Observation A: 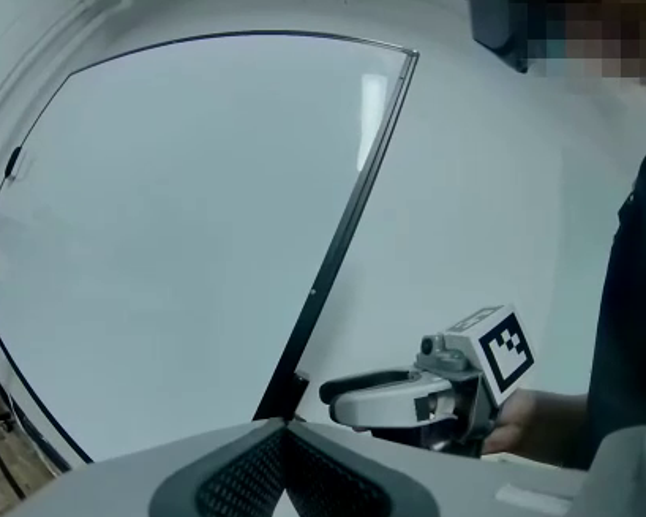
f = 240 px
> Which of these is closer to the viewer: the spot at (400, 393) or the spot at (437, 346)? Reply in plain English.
The spot at (400, 393) is the nearer one.
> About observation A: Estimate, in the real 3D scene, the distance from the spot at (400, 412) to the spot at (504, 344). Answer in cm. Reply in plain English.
roughly 10.7 centimeters
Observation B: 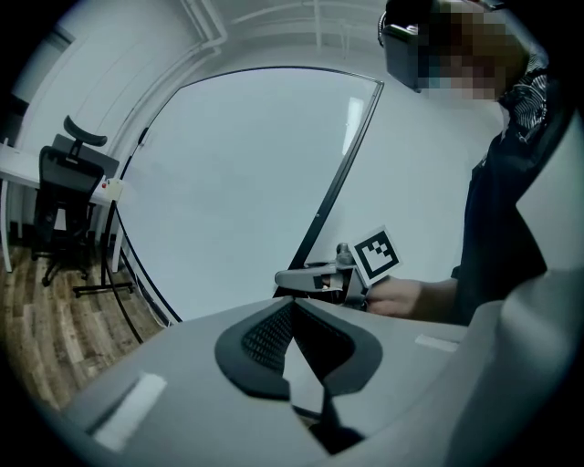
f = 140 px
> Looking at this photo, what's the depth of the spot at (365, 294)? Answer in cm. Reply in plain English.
About 17.3 centimeters from the camera.
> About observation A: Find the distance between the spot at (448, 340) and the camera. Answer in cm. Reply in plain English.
About 21.5 centimeters.
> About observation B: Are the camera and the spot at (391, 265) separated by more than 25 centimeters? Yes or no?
No
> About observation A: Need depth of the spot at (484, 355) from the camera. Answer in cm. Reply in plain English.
It's roughly 17.1 centimeters from the lens.
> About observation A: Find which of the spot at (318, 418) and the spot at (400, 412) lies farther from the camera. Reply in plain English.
The spot at (318, 418), I'd say.
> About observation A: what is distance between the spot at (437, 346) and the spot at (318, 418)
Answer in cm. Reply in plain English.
Around 36.8 centimeters.
